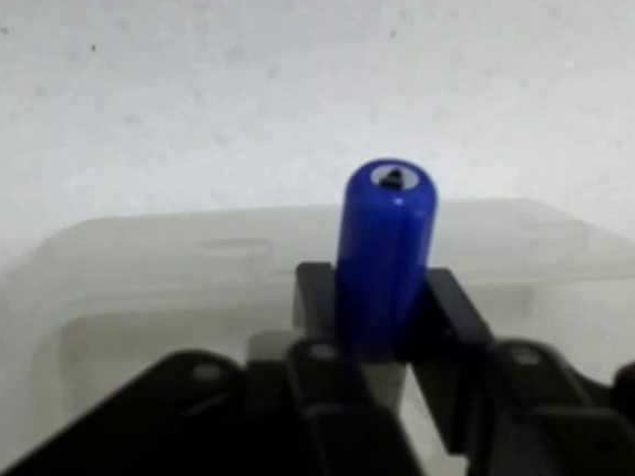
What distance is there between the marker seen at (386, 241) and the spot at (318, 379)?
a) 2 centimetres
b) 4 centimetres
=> b) 4 centimetres
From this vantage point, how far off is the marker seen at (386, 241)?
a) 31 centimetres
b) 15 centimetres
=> b) 15 centimetres
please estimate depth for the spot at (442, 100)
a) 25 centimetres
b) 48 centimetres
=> a) 25 centimetres
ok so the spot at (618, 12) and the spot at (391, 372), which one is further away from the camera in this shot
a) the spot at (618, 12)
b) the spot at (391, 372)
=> a) the spot at (618, 12)
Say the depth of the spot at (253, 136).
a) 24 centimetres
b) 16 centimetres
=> a) 24 centimetres
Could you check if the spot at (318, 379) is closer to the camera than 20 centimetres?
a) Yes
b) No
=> a) Yes
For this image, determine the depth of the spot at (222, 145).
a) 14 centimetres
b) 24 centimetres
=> b) 24 centimetres
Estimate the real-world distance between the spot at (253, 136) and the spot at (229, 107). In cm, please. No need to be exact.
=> 1 centimetre.
